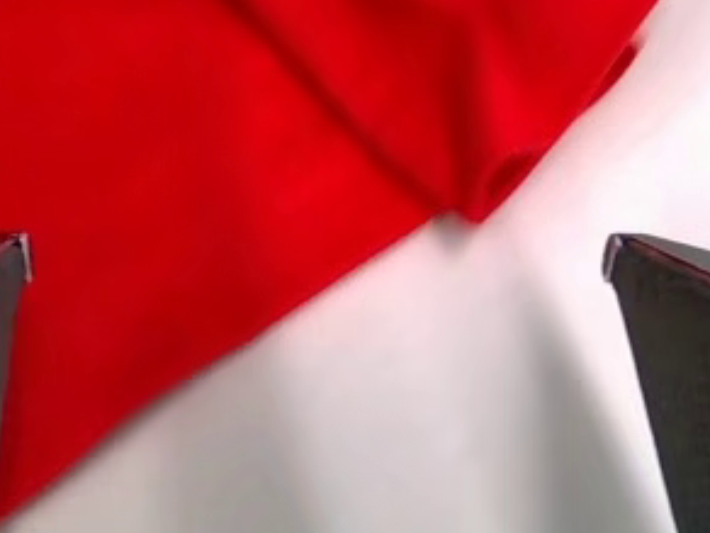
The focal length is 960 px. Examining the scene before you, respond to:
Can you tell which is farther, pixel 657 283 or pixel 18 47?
pixel 18 47

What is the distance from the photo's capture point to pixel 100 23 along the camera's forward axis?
0.436 ft

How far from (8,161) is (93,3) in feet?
0.093

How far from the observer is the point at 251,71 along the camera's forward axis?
130mm

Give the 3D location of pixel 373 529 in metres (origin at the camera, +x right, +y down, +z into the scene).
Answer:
(0.002, 0.031, 0.116)

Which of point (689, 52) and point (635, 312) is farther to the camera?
point (689, 52)

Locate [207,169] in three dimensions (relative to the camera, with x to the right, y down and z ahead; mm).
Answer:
(-19, -13, 124)

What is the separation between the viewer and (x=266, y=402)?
0.393 ft

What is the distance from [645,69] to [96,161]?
0.260 ft

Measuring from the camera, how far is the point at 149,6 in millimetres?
135

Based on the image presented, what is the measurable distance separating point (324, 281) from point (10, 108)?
0.049 m

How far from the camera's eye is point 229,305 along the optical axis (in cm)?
12.0

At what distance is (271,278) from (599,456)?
0.148 feet

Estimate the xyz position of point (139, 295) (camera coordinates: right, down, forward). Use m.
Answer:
(-0.027, 0.004, 0.118)

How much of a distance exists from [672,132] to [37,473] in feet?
0.312

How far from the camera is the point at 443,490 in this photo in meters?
0.118

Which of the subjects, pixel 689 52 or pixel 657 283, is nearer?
pixel 657 283

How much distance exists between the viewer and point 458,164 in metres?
0.123

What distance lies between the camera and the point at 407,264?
0.126 metres

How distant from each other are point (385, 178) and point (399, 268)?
1.2 centimetres

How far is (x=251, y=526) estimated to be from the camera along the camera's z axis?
115mm
